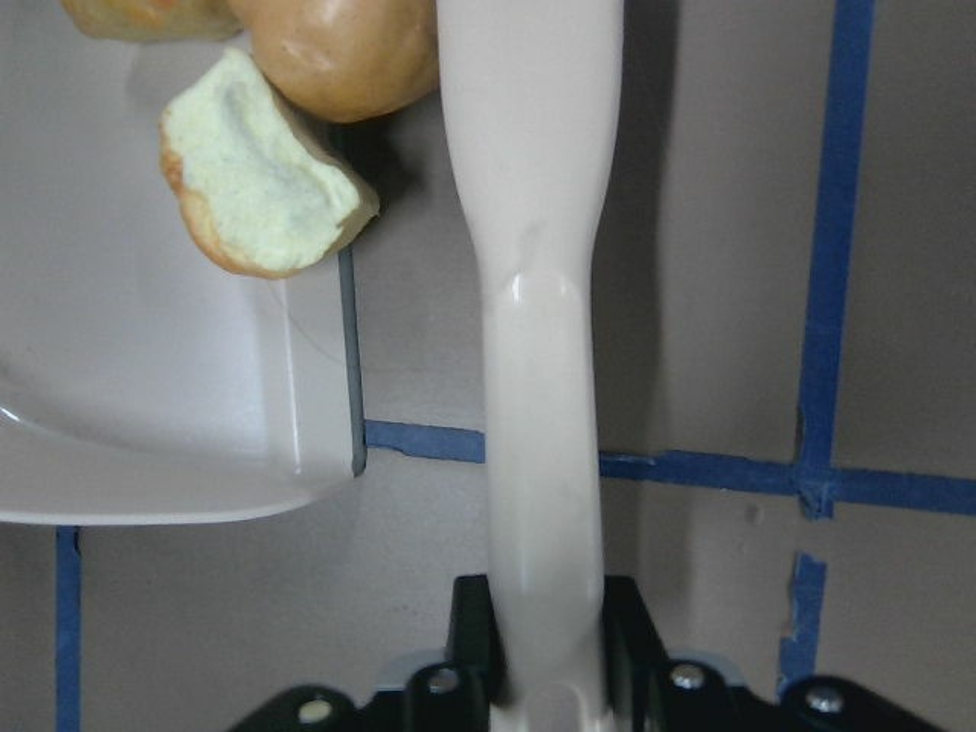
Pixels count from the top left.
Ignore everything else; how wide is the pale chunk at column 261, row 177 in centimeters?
~5.8 centimetres.
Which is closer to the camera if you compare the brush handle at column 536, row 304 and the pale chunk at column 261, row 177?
The brush handle.
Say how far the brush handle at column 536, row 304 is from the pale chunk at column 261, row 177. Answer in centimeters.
~9.2 centimetres.
